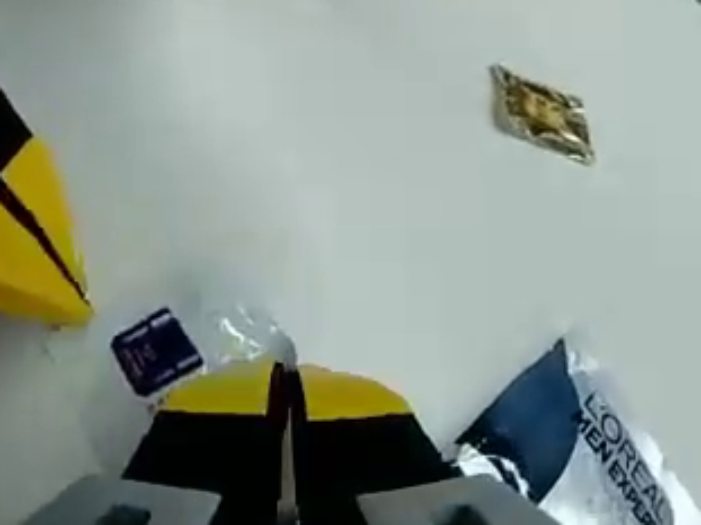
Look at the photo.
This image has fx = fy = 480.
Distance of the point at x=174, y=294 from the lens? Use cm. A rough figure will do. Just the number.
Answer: 14
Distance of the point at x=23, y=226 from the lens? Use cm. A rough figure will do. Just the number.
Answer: 10
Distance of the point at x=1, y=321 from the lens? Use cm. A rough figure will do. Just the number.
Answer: 12
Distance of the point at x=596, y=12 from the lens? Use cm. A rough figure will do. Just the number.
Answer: 39
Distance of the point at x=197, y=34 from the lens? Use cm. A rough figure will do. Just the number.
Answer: 22
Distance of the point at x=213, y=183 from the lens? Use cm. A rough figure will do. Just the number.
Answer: 17
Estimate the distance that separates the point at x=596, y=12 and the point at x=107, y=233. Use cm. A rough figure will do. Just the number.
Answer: 48
